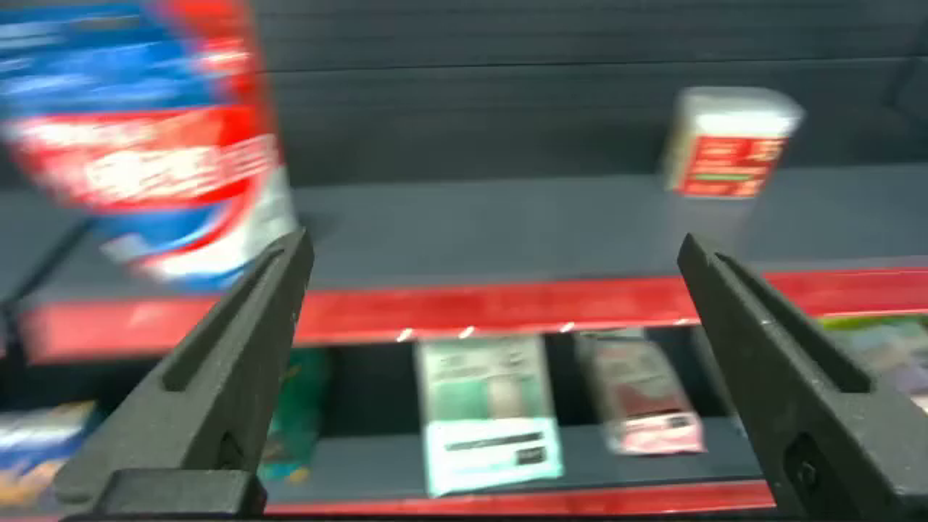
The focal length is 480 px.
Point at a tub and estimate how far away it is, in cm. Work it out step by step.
Location: (725, 138)
Endpoints: (730, 196), (734, 87)
Size in the image = √((734 − 730)² + (196 − 87)²) = 109 px
Physical size ≈ 9.1 cm
Distance from the camera = focal length × physical size / size in the image = 480 × 9.1 / 109 = 40.1 cm
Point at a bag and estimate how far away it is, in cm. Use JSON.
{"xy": [145, 145], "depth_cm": 30.1}
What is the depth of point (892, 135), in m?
0.500
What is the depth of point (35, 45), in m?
0.266
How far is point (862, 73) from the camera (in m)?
0.564
